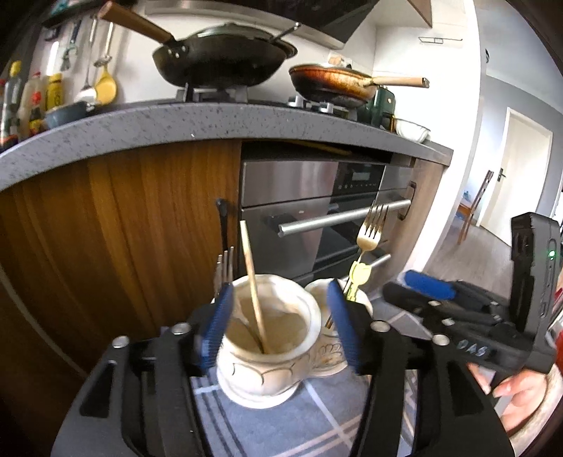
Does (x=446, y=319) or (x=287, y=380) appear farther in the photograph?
(x=287, y=380)

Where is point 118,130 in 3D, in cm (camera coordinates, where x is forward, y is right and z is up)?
(16.1, -17.1, 10.7)

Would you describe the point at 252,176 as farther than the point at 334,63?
No

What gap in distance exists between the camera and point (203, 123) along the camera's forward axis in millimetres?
213

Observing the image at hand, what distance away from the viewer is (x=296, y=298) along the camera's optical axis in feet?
0.575

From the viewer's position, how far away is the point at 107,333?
0.287 m

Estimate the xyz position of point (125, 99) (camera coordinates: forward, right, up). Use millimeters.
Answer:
(487, -534, 454)

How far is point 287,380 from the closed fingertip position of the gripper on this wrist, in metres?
0.086

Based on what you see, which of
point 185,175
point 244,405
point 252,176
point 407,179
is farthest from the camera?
point 407,179

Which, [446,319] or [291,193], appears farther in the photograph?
[291,193]

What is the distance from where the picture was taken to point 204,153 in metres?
0.260

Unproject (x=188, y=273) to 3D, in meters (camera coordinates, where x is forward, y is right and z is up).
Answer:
(0.340, -0.158, -0.070)

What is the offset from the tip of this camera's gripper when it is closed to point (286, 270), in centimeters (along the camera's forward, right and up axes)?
(35.5, 1.0, -5.3)

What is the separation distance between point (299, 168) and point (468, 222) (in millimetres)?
2286

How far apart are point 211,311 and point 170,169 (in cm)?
22.1

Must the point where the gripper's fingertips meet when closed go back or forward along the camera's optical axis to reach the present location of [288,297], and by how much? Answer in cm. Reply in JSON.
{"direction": "forward", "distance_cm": 4.9}

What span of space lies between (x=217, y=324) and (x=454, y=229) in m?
2.932

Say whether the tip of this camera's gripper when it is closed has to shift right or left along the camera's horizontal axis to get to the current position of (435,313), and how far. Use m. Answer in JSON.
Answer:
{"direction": "right", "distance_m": 0.108}

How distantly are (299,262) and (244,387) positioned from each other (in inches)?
14.30

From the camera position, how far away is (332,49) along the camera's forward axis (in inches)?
30.61

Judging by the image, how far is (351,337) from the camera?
77 millimetres

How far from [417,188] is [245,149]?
2.232ft

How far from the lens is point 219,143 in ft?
0.865

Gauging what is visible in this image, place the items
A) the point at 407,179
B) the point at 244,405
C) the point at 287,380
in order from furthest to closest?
the point at 407,179 > the point at 244,405 > the point at 287,380

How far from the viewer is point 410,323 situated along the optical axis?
0.325 m

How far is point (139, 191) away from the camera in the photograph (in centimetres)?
23.2

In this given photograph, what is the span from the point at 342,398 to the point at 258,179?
1.113 feet
